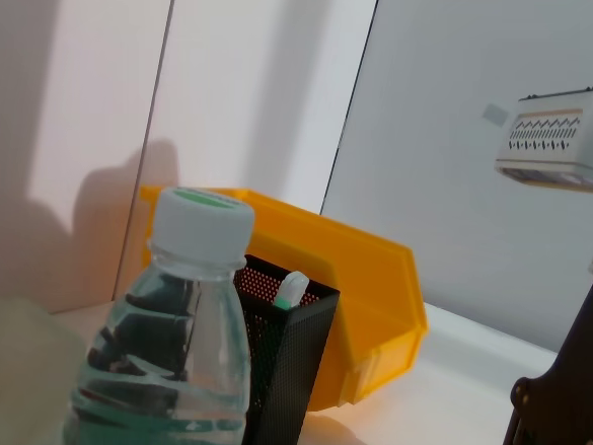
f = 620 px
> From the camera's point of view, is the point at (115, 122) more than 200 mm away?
yes
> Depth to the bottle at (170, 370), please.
approximately 194 mm
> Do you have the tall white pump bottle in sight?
no
